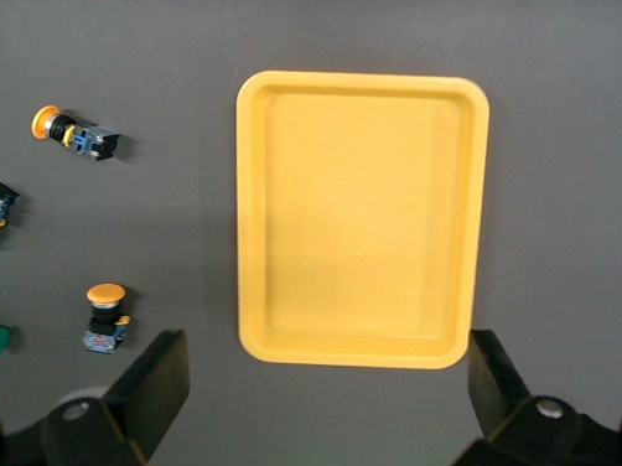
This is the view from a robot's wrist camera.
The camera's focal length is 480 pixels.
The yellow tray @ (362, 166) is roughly 26.4 centimetres across.
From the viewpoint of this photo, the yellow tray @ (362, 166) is 54.2 centimetres away.
